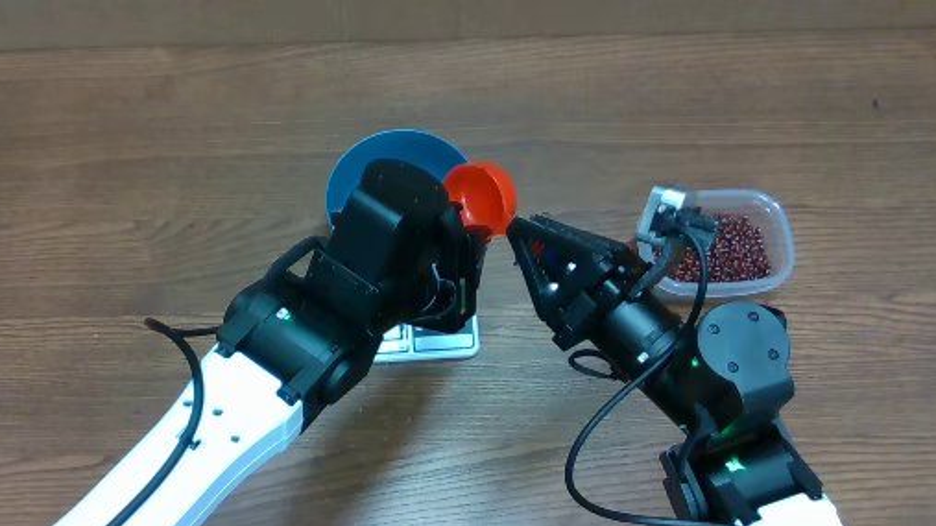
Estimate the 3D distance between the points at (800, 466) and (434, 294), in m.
0.27
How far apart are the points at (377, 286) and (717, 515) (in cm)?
27.6
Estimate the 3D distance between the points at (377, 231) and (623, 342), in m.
0.22
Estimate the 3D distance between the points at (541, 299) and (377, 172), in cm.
18.9
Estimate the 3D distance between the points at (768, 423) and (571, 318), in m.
0.15
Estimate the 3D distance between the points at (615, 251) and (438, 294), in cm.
14.5
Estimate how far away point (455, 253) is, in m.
0.62
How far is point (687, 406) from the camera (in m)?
0.59
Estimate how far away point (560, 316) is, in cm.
63.0
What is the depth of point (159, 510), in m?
0.43
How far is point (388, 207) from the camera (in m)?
0.49
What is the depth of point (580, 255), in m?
0.61
